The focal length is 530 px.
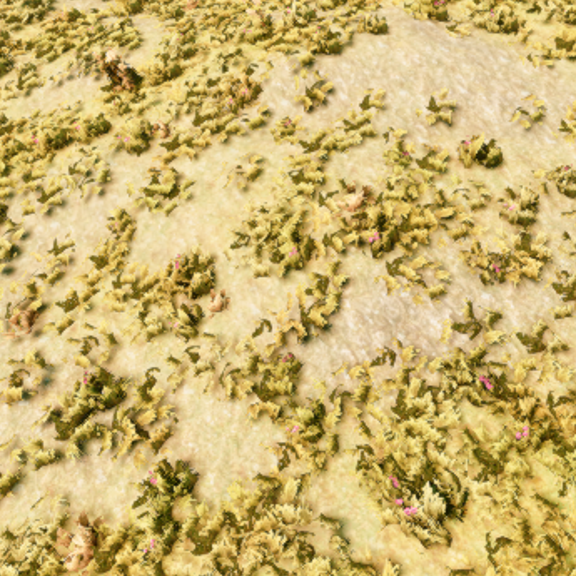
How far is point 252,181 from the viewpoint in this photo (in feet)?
26.3

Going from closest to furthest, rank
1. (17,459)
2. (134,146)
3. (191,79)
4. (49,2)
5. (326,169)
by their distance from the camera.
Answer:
(17,459) → (326,169) → (134,146) → (191,79) → (49,2)

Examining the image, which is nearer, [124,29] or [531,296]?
[531,296]

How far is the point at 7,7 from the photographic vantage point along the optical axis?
478 inches

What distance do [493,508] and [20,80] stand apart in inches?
422

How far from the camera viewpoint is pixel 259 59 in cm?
913

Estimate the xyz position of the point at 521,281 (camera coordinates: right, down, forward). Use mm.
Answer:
(3210, -123, 7194)

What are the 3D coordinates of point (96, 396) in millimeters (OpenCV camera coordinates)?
(-2365, 1291, 7015)

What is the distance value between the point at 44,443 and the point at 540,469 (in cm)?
566

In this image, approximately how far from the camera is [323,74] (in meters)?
8.80

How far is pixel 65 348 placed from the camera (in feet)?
24.5

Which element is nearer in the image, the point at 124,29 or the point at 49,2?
the point at 124,29

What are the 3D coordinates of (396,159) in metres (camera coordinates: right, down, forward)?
(1.70, -2.03, 8.06)

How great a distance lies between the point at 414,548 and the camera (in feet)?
18.6

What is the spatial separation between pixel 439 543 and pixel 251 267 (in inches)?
152

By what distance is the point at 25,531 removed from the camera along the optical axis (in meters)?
6.32

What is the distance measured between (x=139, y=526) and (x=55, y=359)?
2.47m

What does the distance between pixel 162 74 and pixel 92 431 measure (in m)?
6.48

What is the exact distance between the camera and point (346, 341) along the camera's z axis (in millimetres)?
6874

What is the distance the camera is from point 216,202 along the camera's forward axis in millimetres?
8042

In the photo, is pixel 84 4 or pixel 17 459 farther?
pixel 84 4

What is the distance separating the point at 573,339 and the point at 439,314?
5.71 ft

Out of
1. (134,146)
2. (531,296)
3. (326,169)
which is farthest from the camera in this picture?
(134,146)
